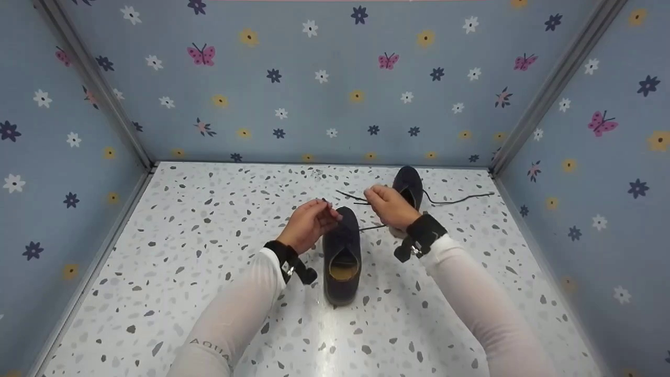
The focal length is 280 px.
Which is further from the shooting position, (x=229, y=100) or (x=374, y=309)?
(x=229, y=100)

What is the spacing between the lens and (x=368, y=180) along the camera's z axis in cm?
89.9

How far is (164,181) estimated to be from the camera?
32.64 inches

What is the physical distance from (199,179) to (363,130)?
0.531 meters

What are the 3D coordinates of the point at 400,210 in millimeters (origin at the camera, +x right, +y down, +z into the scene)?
(114, 37, 543)

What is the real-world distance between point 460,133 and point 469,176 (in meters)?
0.158

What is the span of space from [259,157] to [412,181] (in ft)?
1.661

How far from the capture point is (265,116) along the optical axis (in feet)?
2.673

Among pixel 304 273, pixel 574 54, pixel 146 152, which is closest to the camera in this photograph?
pixel 304 273

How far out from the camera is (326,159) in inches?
37.15

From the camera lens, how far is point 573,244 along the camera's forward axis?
72.8cm

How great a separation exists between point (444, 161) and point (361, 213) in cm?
40.4

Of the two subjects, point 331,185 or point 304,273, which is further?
point 331,185

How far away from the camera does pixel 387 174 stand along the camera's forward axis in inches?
36.33

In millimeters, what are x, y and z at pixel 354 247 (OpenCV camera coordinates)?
(26, 129, 643)

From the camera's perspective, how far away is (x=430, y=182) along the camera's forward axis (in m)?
0.918

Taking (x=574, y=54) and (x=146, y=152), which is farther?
(x=146, y=152)

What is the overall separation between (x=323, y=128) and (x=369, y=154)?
19.0 cm

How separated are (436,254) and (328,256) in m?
0.257

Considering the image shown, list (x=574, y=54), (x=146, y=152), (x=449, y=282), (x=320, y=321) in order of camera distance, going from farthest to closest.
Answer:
1. (x=146, y=152)
2. (x=574, y=54)
3. (x=320, y=321)
4. (x=449, y=282)

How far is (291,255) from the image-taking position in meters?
0.537

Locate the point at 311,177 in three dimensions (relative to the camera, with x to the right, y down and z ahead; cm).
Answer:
(-10.2, -4.8, 88.8)

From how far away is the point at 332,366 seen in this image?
0.549 m
